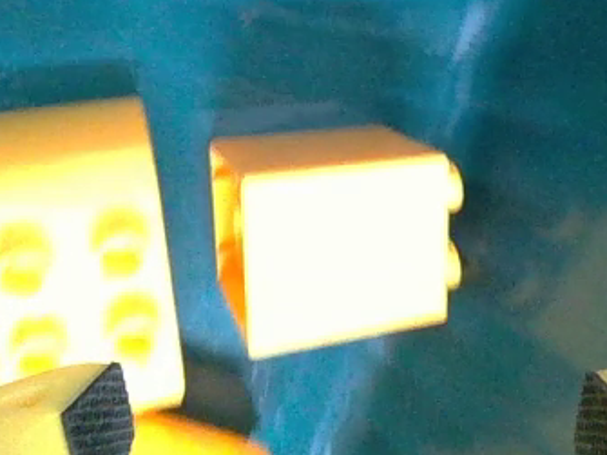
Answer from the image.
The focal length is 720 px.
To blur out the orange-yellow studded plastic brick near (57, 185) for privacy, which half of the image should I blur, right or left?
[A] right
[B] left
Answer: [B]
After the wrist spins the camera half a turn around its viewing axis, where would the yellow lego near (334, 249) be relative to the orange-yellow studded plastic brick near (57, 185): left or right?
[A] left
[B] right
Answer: [A]
